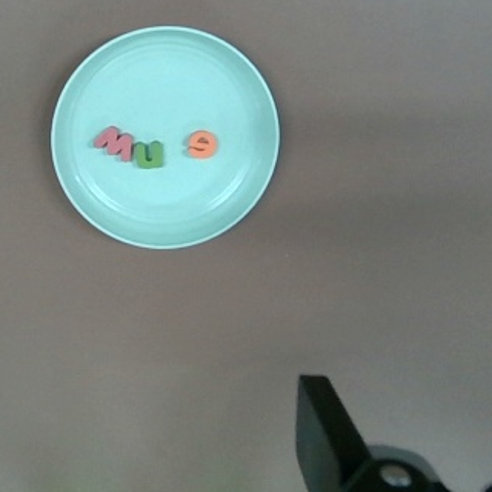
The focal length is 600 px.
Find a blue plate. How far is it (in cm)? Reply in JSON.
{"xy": [168, 83], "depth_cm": 52.2}
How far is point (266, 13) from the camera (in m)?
0.517
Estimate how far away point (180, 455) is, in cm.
64.1
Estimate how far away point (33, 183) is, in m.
0.545
